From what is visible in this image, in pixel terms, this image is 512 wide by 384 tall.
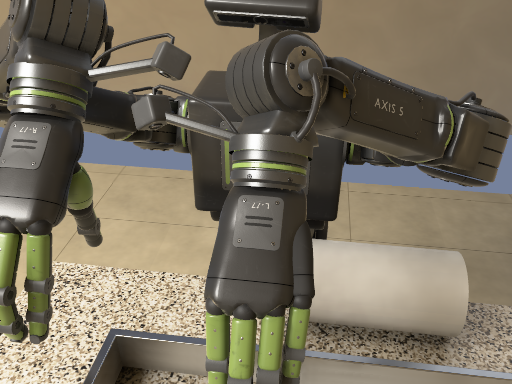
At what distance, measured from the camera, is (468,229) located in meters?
2.434

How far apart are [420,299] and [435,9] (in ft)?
9.379

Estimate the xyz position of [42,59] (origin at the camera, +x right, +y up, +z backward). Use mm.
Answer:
(-165, 102, -373)

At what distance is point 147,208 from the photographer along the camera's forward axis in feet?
8.448

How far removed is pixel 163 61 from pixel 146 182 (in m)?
2.486

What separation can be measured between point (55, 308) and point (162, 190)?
2.012 m

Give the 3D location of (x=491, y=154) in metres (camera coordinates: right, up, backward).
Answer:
(0.258, 0.041, -0.529)

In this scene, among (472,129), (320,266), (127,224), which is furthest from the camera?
(127,224)

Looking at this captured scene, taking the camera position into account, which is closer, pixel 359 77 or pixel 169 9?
pixel 359 77

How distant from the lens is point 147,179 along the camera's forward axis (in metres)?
2.832

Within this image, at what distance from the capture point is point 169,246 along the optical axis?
2.303 meters

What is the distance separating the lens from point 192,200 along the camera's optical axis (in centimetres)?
264.4

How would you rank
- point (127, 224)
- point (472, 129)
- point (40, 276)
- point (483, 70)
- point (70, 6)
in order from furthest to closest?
point (483, 70) > point (127, 224) > point (472, 129) > point (70, 6) > point (40, 276)

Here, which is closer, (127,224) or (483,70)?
(127,224)

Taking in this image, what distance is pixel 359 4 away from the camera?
3067 millimetres

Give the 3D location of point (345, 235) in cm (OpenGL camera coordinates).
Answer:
(44.2, -21.5, -238.5)

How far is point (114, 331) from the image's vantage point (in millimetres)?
624

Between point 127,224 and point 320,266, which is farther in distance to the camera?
point 127,224

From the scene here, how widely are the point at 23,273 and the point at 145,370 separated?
1735 mm

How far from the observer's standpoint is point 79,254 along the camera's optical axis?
2.248 metres

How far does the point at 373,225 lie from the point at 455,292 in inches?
73.11

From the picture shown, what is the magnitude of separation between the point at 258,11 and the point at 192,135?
9.91 inches

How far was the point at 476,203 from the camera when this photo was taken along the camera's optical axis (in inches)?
103.82
